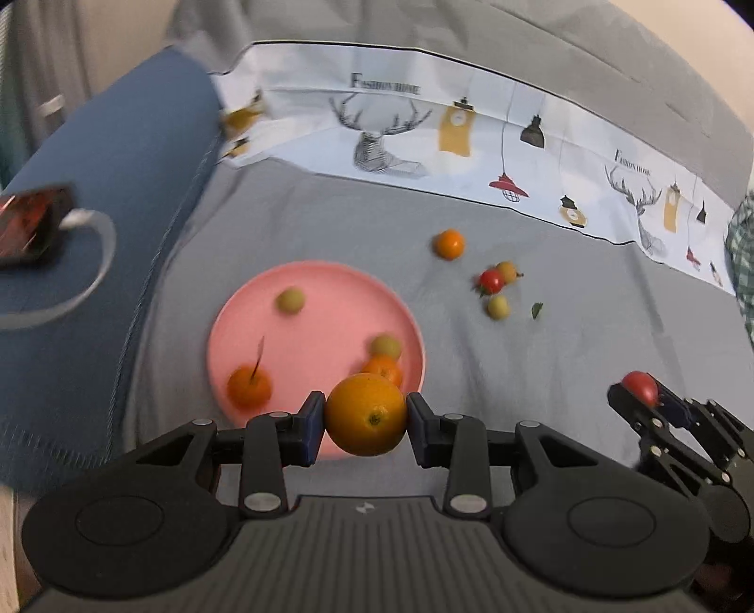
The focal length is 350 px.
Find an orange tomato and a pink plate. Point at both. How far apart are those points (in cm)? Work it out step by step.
Orange tomato: pixel (381, 365), depth ≈ 30.6 cm
Pink plate: pixel (320, 345), depth ≈ 33.6 cm
Offset in the image plane ≈ 5.9 cm
Depth offset = 33.6 - 30.6 = 3.0 cm
Total distance = √(offset in the image plane² + depth offset²) = √(5.9² + 3.0²) = 6.6 cm
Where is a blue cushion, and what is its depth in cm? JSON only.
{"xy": [137, 152], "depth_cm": 27.1}
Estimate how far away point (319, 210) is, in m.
0.443
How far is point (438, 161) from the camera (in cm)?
55.4
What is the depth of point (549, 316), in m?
0.416
